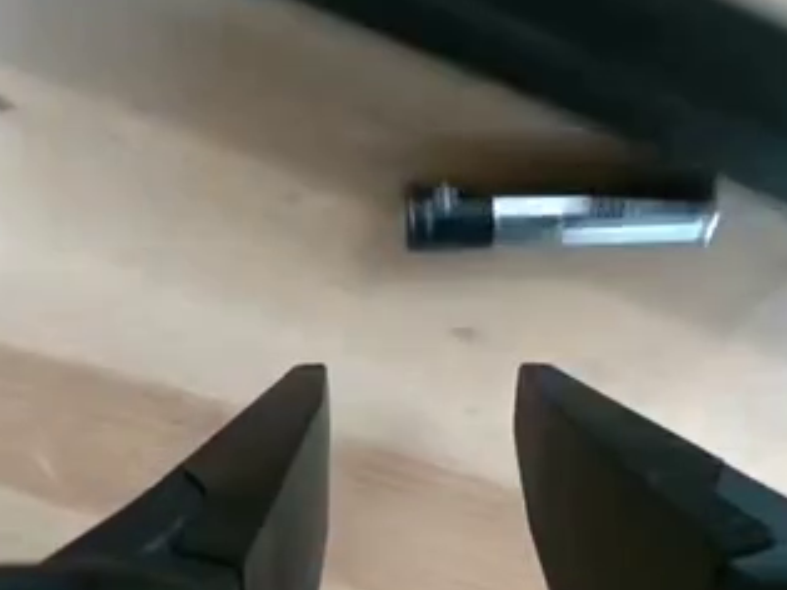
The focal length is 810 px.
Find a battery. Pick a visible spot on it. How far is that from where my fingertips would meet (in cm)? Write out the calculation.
Where the fingertips would meet: pixel (435, 396), depth ≈ 10.9 cm
Battery: pixel (455, 218), depth ≈ 11.4 cm
Forward = object depth - fingertip depth = 11.4 - 10.9 = 0.5 cm
Right of the fingertips ≈ 0.3 cm
Down from the fingertips ≈ -2.4 cm
Distance = √(forward² + right² + down²) = √(0.5² + 0.3² + (-2.4)²) = 2.5 cm
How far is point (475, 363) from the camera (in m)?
0.129
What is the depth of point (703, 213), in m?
0.118
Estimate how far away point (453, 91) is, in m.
0.111
